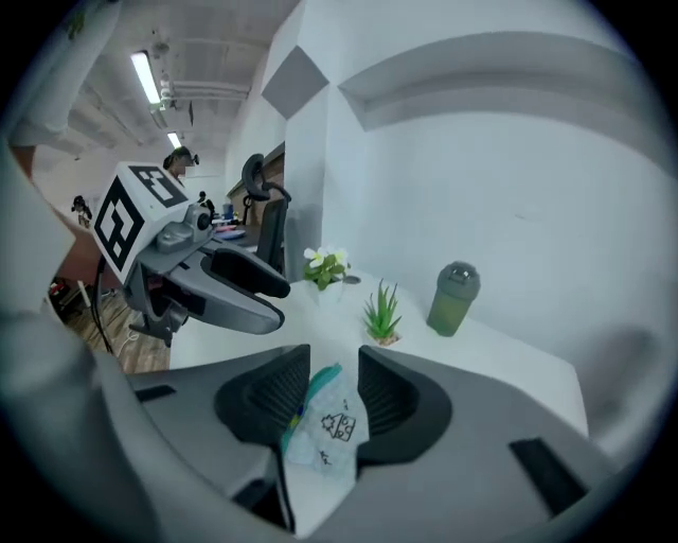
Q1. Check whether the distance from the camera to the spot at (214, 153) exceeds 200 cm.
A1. Yes

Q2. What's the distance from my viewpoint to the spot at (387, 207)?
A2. Roughly 58.0 cm

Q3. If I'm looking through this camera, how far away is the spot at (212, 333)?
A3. Roughly 26.4 cm

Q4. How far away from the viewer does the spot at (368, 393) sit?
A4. Roughly 9.2 cm

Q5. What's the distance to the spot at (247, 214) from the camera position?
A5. Roughly 227.5 cm

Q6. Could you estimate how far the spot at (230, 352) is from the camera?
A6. Roughly 23.3 cm

